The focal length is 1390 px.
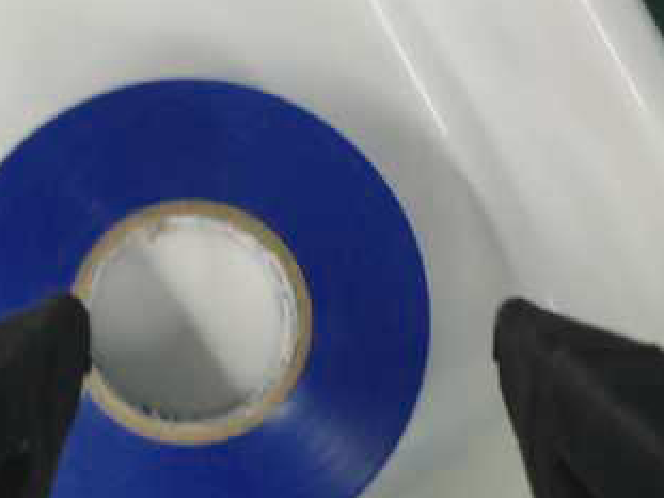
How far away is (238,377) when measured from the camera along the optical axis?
9.08 inches

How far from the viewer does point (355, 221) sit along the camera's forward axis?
21.8 cm

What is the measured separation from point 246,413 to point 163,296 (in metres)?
0.03

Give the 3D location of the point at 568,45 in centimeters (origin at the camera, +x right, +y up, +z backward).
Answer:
(3.7, 3.1, -21.5)

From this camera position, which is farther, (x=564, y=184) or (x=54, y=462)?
(x=564, y=184)

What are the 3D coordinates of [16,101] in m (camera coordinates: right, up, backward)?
(-0.052, 0.024, -0.230)

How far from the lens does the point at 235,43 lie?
0.771 ft

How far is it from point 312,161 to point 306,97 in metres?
0.02

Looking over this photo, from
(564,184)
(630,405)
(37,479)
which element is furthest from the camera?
(564,184)

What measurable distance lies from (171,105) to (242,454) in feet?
0.18

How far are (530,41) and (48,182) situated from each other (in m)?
0.08

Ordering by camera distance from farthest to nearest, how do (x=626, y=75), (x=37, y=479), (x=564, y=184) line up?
1. (x=564, y=184)
2. (x=626, y=75)
3. (x=37, y=479)

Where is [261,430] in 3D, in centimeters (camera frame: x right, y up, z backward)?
(-1.1, -2.8, -21.6)

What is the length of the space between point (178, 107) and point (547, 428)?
0.10 m

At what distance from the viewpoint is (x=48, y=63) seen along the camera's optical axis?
0.759 ft

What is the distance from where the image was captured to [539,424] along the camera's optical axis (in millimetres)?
138

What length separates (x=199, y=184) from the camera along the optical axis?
0.707 feet

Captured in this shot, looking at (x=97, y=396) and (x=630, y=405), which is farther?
(x=97, y=396)

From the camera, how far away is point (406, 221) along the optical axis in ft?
0.72

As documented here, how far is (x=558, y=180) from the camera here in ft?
0.75

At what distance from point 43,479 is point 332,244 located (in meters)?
0.09

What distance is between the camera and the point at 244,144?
217mm
